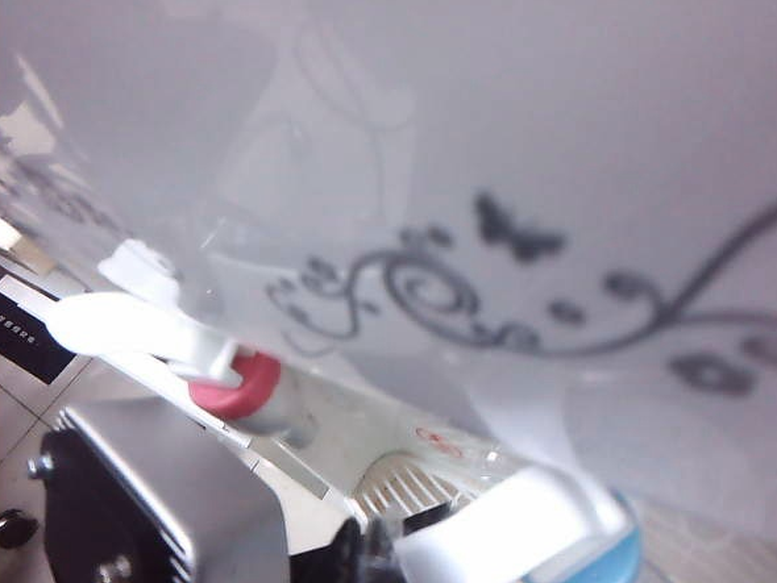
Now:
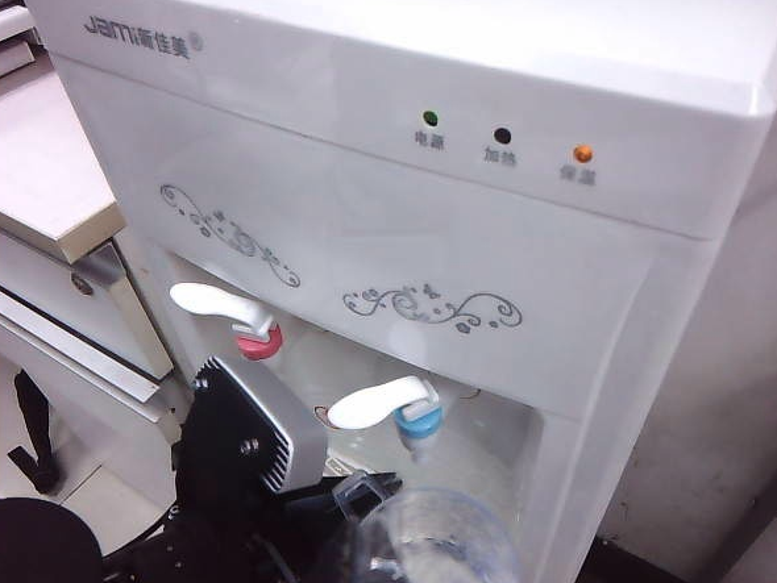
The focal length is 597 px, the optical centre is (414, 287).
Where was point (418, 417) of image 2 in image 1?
[574, 574]
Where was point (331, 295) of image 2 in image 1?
[246, 292]
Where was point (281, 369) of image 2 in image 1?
[302, 417]
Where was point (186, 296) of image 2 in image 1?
[70, 325]
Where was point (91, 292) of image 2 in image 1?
hidden
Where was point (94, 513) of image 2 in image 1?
hidden
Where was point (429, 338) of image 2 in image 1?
[561, 405]
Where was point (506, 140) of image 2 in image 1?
out of view
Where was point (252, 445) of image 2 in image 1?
moved
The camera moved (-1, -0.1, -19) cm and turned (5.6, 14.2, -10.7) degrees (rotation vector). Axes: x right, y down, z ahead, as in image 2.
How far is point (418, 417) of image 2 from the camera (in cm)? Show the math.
Same point in image 1: (574, 574)
Lens distortion: small
With the camera's turn undone = (574, 574) rotated by (-5.6, -14.2, 10.7) degrees = (365, 653)
Disparity in y = 653 - 417 = 236 px
Pixels from centre = 653 - 287 = 366 px
Depth = (focal length · move down - pixels from centre · move ahead) / disparity = (597 · (-0.1) - 366 · (-19)) / 236 = (-59.7 - (-6954)) / 236 = 6894.3 / 236 = 29.2 cm
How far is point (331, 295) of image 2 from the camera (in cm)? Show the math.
Same point in image 1: (246, 292)
Lens distortion: small
With the camera's turn undone = (246, 292) rotated by (-5.6, -14.2, 10.7) degrees = (67, 304)
Disparity in x = 67 - 331 = -264 px
Pixels from centre = 67 - 414 = -347 px
Depth = (focal length · move right - pixels from centre · move ahead) / disparity = (597 · (-1) - (-347) · (-19)) / (-264) = (-597 - 6593) / (-264) = -7190 / (-264) = 27.2 cm
